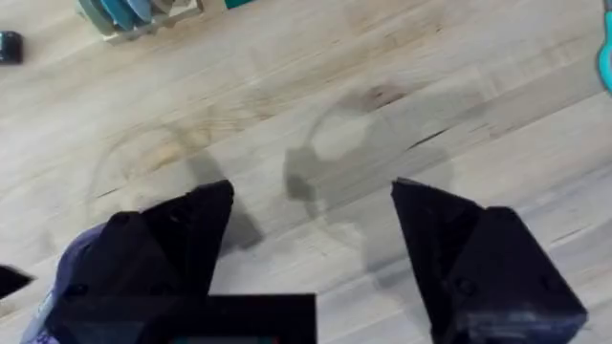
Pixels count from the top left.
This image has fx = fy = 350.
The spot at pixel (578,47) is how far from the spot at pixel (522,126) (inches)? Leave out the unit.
4.4
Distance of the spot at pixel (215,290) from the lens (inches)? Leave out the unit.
17.2
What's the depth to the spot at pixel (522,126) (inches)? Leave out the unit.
16.3
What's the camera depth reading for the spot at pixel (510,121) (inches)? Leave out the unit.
16.3
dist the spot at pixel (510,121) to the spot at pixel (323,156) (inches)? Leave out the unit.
8.9
